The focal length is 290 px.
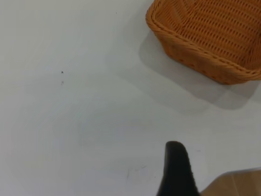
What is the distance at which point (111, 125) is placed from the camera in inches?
17.76

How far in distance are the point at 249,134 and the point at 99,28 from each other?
325mm

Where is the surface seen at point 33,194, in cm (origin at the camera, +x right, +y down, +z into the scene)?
(-13.3, 13.2, 40.0)

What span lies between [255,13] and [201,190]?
1.131 ft

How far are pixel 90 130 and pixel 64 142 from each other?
0.143ft

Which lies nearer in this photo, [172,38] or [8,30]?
[172,38]

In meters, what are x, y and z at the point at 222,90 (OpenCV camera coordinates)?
(0.151, -0.013, 0.480)

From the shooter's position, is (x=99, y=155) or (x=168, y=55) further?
(x=168, y=55)

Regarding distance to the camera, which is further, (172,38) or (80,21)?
(80,21)

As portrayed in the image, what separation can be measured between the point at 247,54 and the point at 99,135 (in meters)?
0.285

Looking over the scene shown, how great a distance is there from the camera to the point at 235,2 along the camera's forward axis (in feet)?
1.824

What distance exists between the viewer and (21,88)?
48.7 cm

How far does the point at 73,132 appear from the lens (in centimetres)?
44.5

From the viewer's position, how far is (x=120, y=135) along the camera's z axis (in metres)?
0.442

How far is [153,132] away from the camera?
444 millimetres

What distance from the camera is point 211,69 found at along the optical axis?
1.463 feet

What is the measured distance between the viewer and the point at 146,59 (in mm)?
515
